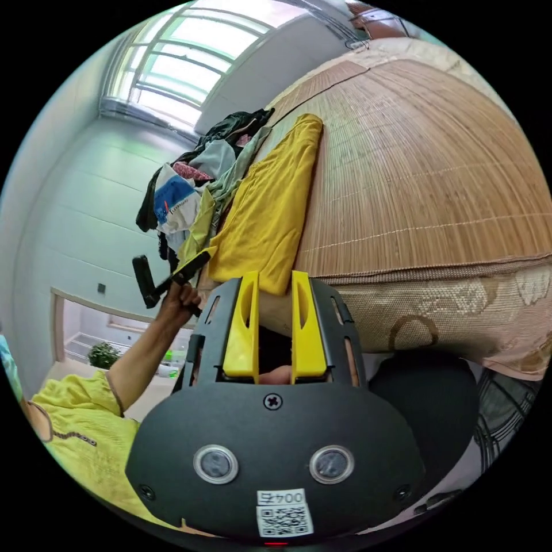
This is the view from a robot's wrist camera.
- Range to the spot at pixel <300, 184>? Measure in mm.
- 242 millimeters
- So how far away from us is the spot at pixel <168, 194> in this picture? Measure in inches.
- 26.0 inches
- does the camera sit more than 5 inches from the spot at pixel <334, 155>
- yes
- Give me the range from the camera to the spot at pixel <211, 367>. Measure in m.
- 0.059 meters
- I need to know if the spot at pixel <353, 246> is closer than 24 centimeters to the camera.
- yes
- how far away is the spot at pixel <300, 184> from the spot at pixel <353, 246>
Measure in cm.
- 15.0 centimeters
